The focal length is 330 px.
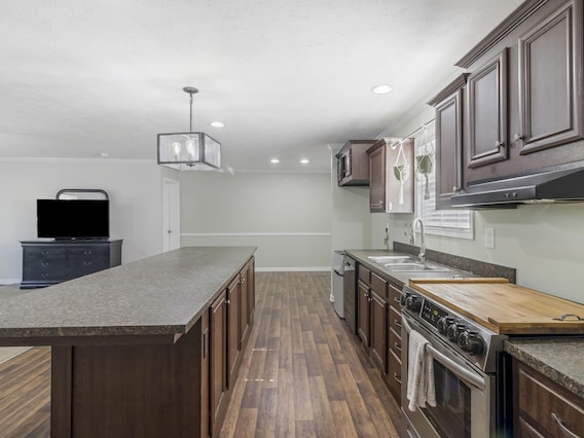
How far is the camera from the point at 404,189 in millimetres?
3411

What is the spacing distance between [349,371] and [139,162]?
562 centimetres

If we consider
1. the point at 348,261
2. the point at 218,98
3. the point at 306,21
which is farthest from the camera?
the point at 348,261

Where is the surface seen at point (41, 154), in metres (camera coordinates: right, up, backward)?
(-4.47, 1.15, -6.07)

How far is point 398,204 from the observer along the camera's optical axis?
11.2 feet

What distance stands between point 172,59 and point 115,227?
5.13 metres

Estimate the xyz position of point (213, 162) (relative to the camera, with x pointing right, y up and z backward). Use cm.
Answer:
(-72, 52, -307)

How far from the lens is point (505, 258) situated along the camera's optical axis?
2.02 m

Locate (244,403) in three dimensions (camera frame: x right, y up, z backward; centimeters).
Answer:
(-34, -131, -236)

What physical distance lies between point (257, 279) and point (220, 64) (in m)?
5.15

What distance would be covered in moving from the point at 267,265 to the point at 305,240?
3.54 ft

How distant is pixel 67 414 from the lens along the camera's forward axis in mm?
1566

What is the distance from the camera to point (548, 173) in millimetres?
1210

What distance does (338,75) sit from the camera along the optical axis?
257cm

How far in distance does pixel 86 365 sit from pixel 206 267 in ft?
3.56

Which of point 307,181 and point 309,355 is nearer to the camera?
point 309,355

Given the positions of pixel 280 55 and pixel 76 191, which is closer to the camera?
pixel 280 55

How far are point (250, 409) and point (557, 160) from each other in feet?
7.46

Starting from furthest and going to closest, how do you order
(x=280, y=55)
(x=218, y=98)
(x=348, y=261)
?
(x=348, y=261), (x=218, y=98), (x=280, y=55)

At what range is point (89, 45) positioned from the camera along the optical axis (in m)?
2.18

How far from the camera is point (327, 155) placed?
588cm

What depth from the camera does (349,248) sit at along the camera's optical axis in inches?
190

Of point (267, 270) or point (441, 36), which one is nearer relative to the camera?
point (441, 36)
